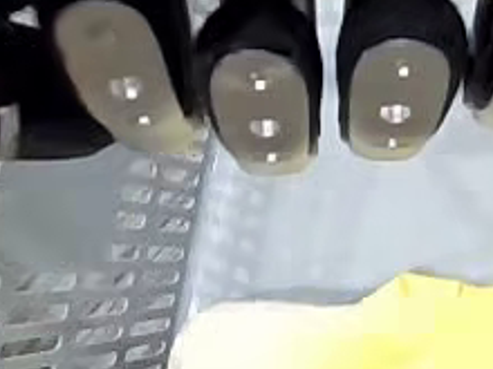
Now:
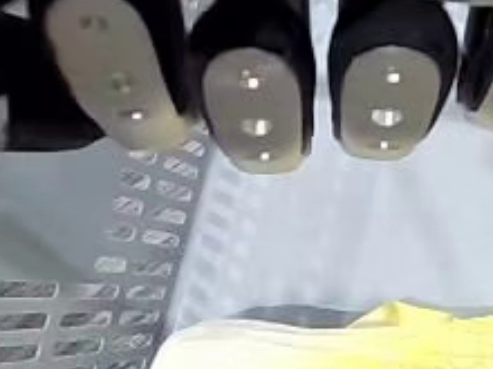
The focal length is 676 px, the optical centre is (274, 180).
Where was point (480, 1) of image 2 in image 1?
on the gripper
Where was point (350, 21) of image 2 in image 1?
on the gripper
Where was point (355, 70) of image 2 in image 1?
on the gripper
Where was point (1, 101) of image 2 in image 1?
on the gripper
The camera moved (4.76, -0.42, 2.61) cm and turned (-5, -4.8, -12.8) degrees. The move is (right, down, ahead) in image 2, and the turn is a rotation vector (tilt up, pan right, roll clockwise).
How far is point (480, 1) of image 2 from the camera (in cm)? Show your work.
Match in image 1: it moves with the camera, so can't triangulate
Depth ≈ 6.3 cm
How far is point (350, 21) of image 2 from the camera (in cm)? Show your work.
Match in image 1: it moves with the camera, so can't triangulate
Depth ≈ 7.5 cm
